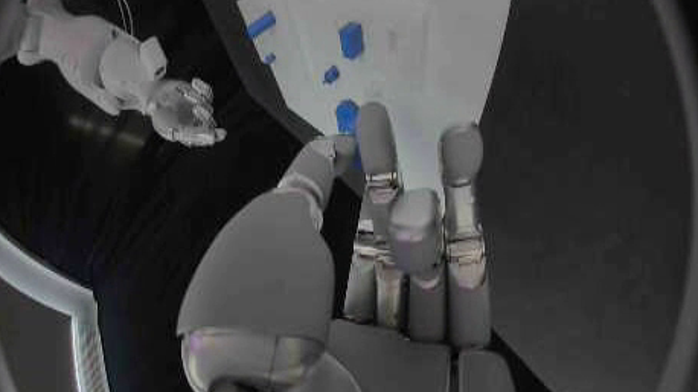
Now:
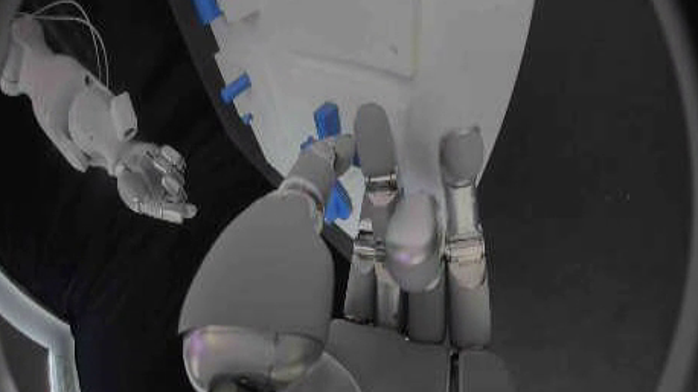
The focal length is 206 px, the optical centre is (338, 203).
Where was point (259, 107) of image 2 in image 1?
[283, 42]
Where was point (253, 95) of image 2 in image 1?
[277, 31]
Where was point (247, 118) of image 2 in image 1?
[269, 59]
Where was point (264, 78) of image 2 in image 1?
[288, 13]
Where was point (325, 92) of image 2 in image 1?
[349, 13]
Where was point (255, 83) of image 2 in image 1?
[279, 18]
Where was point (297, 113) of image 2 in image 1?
[321, 43]
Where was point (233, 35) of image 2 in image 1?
out of view
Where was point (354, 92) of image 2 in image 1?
[375, 9]
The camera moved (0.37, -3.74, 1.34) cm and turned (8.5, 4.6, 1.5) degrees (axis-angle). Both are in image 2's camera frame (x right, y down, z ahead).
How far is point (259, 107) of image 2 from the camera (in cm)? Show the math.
In image 1: (283, 42)
Lens distortion: too large to triangulate
Estimated depth ≈ 28.2 cm
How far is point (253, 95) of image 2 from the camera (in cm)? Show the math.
In image 1: (277, 31)
Lens distortion: too large to triangulate
Estimated depth ≈ 26.9 cm
